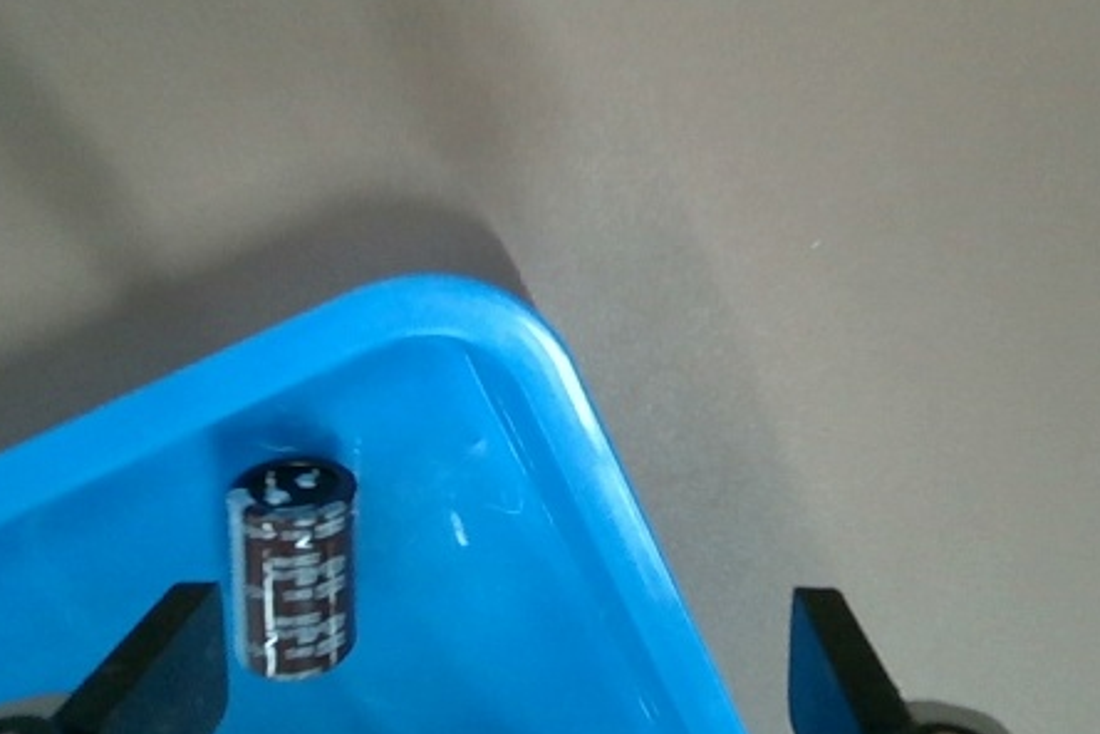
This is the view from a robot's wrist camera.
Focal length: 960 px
Operator: Should the capacitor go left or right if it is to be horizontally centred in this photo?
Robot: right
Operator: If the capacitor stays put, which way does the tray at pixel <598, 427> go to reach it, right or left?
Robot: left
Operator: Would the capacitor be too wide to fit between fingers spread 0.06 meters apart? Reply YES or NO.
Robot: NO
Operator: Looking at the picture, is the capacitor down or up from the tray at pixel <598, 427>? Just say which.
Robot: down
